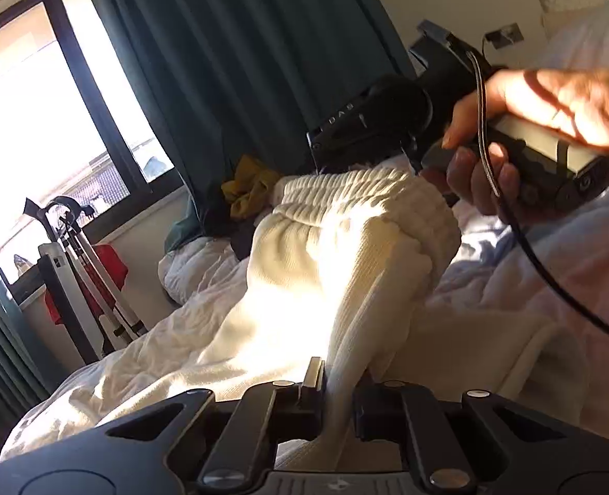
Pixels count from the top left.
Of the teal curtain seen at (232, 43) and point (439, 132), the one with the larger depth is the teal curtain seen at (232, 43).
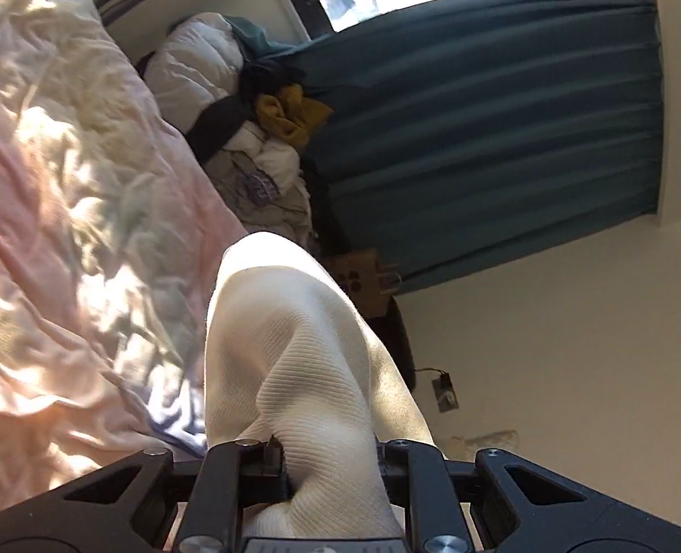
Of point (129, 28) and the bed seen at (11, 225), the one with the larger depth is point (129, 28).
